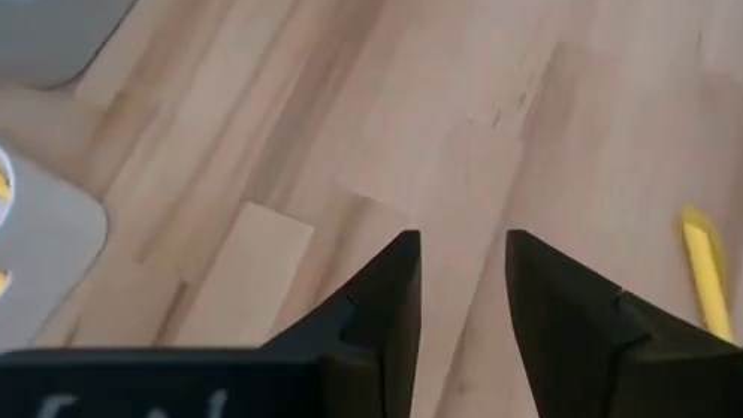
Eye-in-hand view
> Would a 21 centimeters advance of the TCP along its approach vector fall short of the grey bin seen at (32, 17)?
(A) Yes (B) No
B
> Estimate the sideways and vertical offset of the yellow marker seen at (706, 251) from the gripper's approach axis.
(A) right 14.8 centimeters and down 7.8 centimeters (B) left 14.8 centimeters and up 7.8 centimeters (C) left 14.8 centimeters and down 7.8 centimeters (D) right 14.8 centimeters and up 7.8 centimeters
A
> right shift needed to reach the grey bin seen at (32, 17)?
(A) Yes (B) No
B
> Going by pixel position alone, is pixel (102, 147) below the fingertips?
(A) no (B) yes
A
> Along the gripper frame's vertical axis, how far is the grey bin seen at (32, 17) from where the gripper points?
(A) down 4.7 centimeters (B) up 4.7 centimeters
B
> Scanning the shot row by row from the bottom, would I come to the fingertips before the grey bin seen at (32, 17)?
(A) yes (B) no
A
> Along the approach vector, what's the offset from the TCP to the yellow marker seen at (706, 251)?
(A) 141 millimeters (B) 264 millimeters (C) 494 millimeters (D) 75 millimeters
A
